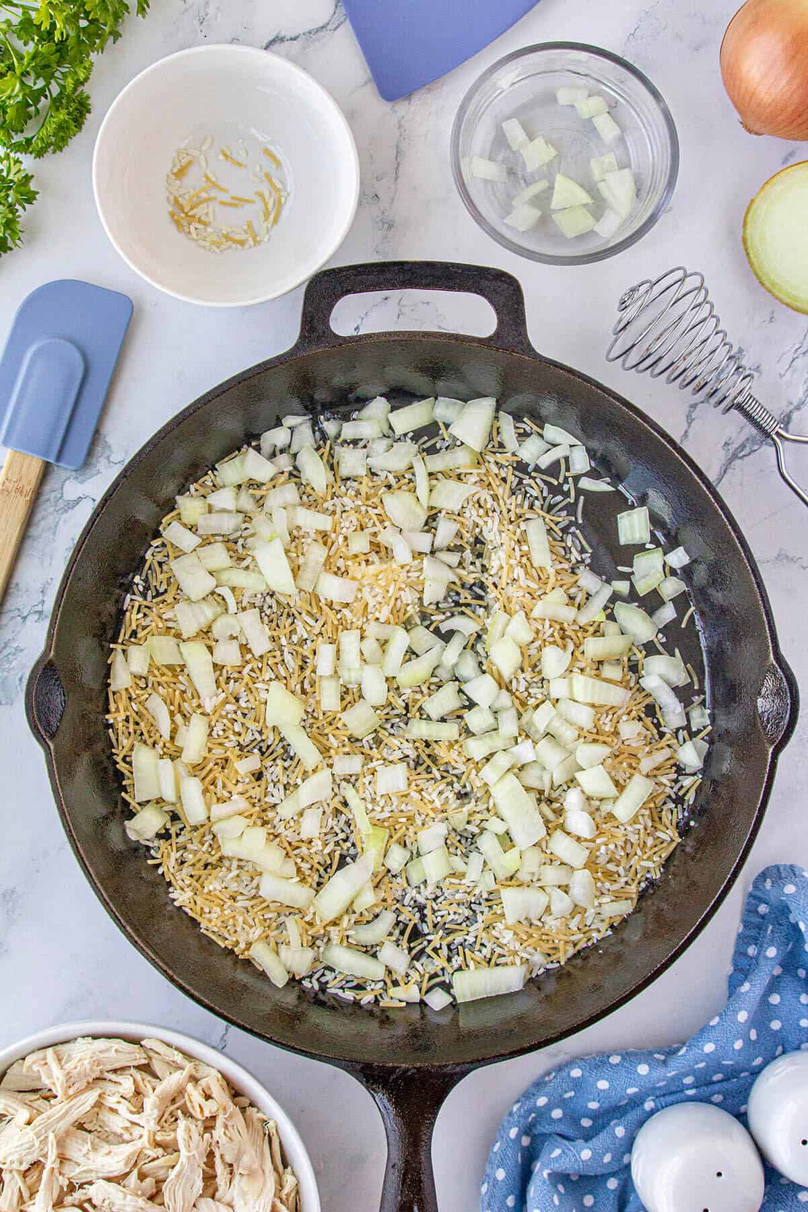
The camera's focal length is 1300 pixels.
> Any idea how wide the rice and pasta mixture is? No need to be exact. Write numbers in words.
twenty-five centimetres
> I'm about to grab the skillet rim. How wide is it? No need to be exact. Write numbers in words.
thirty centimetres
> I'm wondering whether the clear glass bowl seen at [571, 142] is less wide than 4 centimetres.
no
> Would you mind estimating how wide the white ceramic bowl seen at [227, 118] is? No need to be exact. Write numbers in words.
twelve centimetres
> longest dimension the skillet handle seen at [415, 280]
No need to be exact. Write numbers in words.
nine centimetres
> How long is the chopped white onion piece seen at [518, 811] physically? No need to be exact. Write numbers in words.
three centimetres
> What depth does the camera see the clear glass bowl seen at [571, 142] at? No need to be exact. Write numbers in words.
fifty-nine centimetres
